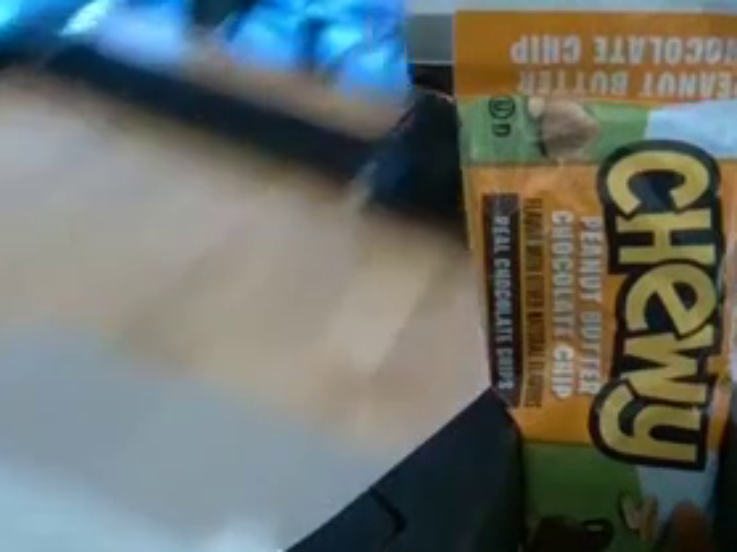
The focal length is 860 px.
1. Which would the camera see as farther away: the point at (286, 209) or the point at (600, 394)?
the point at (286, 209)
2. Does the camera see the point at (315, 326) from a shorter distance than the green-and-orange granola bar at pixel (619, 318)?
no
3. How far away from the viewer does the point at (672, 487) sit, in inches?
3.3 inches
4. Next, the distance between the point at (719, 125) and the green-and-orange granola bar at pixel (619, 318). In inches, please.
0.8 inches
